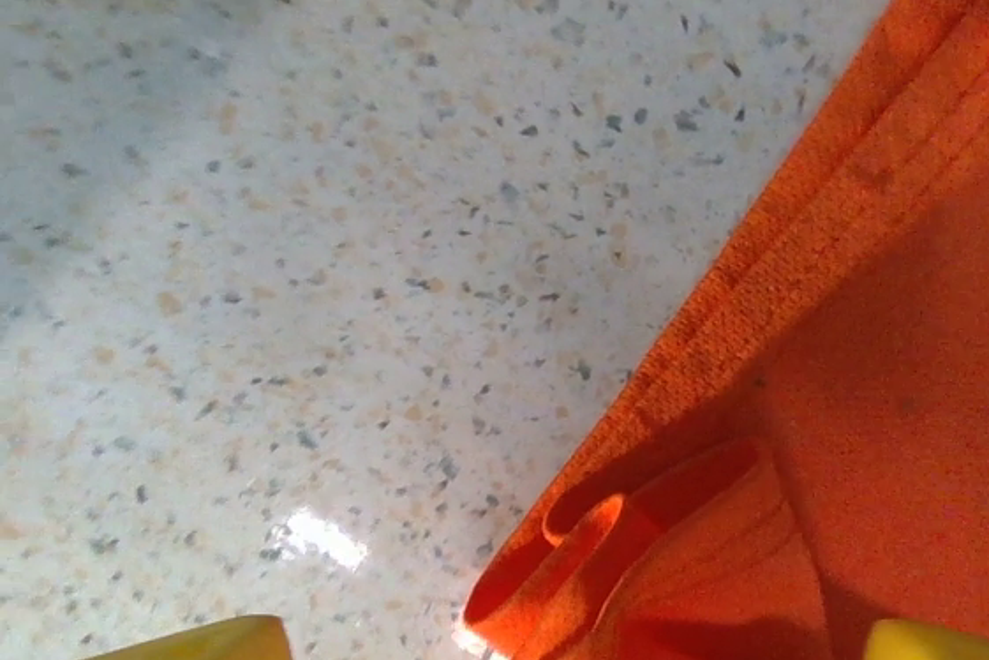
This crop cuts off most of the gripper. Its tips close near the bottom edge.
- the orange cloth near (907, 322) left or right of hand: right
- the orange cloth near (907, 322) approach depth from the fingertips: 2 inches
